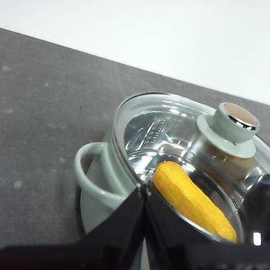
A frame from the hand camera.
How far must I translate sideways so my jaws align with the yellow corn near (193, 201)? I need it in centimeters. 5.8 centimeters right or so.
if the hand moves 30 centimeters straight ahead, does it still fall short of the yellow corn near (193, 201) No
